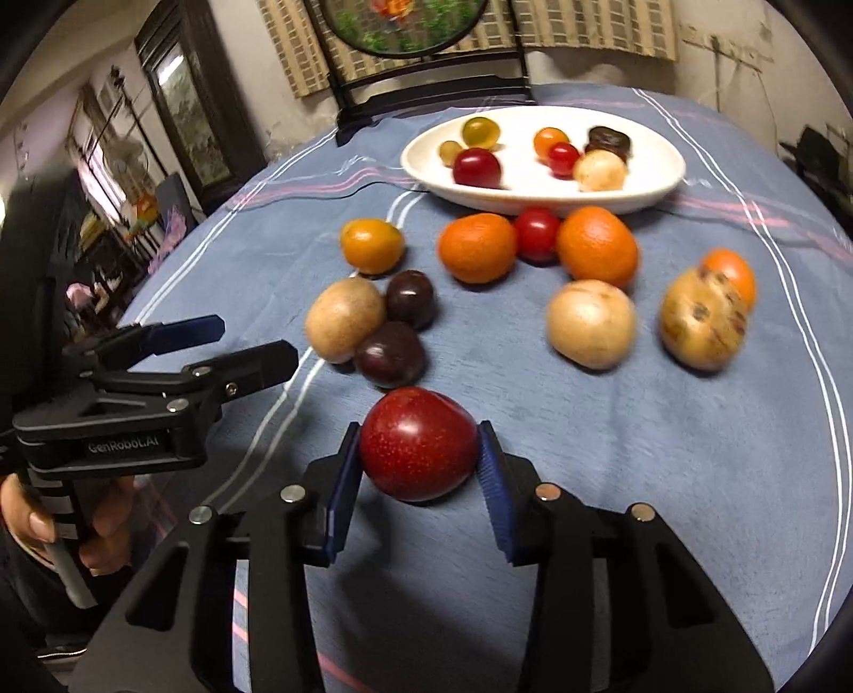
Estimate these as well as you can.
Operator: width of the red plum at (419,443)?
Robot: 3.9cm.
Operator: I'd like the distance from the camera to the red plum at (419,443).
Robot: 9.7cm.
